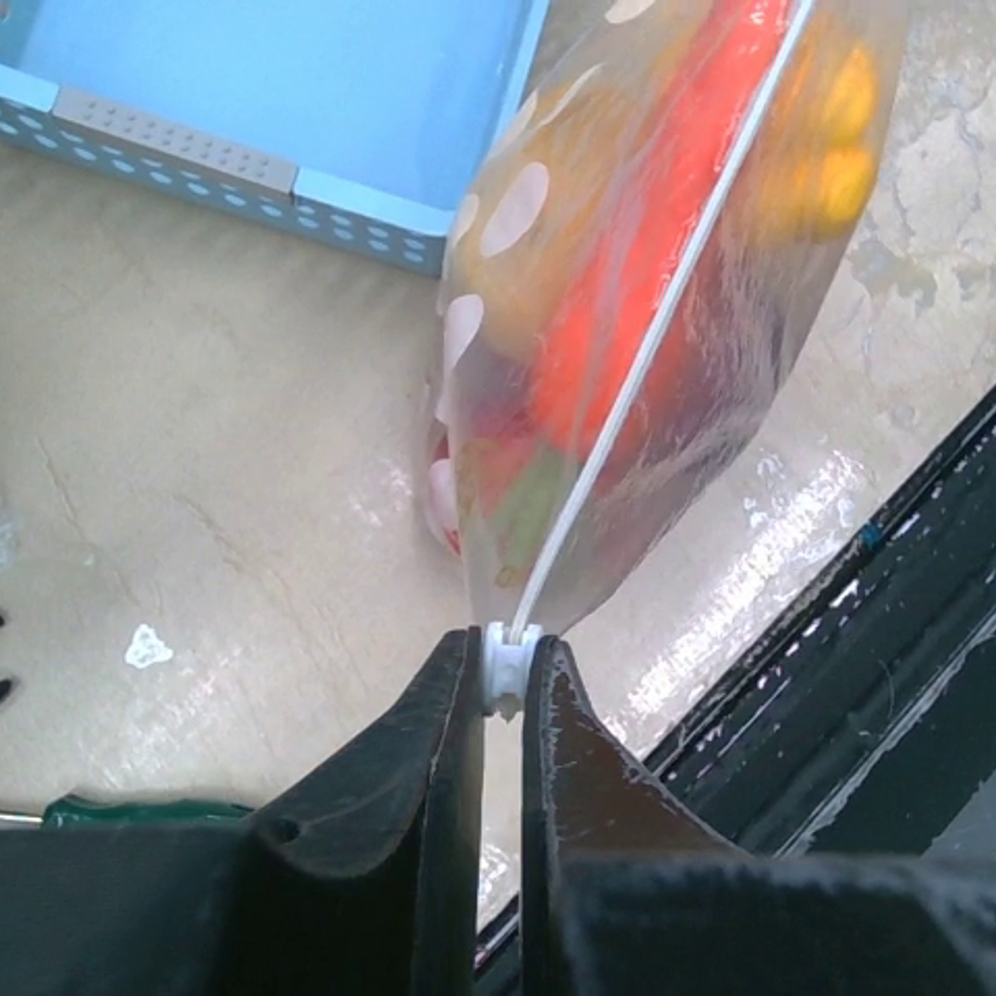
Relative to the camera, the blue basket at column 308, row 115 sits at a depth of 38.8 cm.
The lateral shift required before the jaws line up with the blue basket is 10.0 cm to the left.
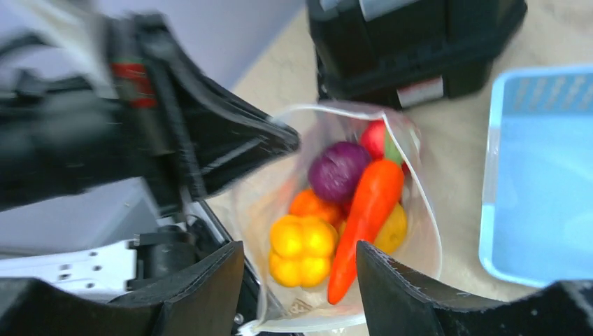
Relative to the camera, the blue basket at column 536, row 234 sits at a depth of 32.4 cm.
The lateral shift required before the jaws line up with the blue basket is 25.7 cm to the right.
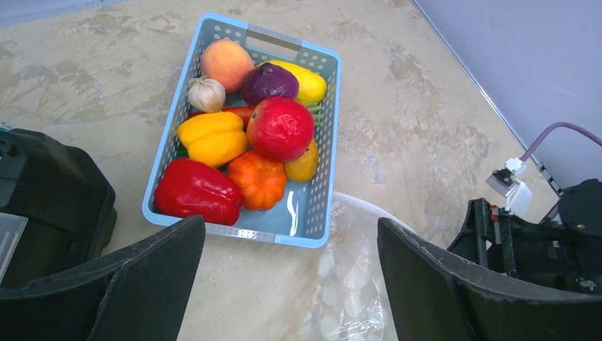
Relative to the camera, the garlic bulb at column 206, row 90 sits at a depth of 38.8 cm.
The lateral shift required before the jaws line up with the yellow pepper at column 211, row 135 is 10.7 cm to the left.
